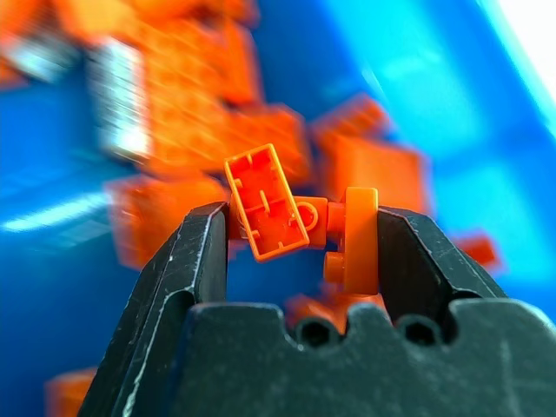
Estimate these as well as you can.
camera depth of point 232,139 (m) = 0.138
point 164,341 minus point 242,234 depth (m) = -0.050
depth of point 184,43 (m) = 0.144
